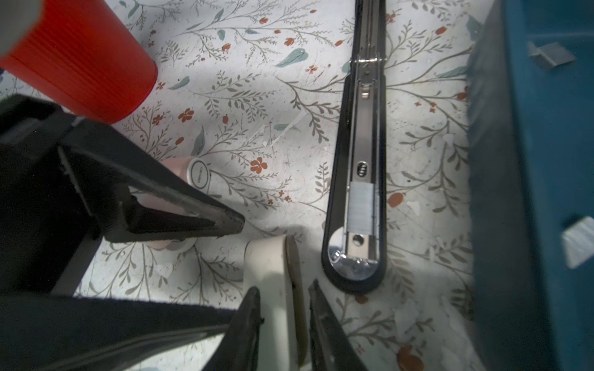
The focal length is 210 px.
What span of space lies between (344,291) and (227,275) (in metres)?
0.08

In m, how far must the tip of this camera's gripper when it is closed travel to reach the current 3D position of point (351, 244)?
0.04

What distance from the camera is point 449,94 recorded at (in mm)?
153

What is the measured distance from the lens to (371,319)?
0.11 metres

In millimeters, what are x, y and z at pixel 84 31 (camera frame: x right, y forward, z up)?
(-179, 185, 125)

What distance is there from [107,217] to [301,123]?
139 millimetres

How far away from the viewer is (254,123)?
188 mm

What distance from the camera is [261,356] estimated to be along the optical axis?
0.296 ft

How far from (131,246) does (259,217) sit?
0.11 m

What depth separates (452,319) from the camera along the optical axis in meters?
0.10

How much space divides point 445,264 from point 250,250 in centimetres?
10.8

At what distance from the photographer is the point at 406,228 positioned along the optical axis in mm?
126

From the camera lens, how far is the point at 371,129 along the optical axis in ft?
0.42

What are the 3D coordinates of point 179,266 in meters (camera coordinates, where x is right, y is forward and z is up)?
(-0.078, 0.152, -0.059)

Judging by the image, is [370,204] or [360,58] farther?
[360,58]

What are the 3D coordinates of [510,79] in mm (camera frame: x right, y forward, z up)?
(86, 79, 36)

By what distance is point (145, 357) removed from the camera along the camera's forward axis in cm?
8.2

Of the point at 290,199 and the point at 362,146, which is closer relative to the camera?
the point at 362,146

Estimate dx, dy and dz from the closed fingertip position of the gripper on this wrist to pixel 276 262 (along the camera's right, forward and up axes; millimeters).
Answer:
(-4, 10, 12)

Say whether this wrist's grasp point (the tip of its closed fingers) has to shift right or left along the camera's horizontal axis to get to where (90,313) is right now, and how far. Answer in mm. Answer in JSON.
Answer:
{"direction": "left", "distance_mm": 53}

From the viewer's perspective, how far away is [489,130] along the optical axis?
0.10 m

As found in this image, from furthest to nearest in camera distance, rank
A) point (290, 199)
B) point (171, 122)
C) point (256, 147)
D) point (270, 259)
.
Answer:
1. point (171, 122)
2. point (256, 147)
3. point (290, 199)
4. point (270, 259)

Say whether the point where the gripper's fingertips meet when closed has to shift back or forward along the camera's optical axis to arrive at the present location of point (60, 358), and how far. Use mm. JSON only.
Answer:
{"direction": "back", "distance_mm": 44}

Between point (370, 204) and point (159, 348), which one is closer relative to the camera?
point (159, 348)

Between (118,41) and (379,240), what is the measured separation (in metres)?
0.29

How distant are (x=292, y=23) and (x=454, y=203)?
22.6 centimetres

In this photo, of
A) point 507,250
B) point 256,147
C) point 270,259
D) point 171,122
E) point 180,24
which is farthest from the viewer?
point 180,24
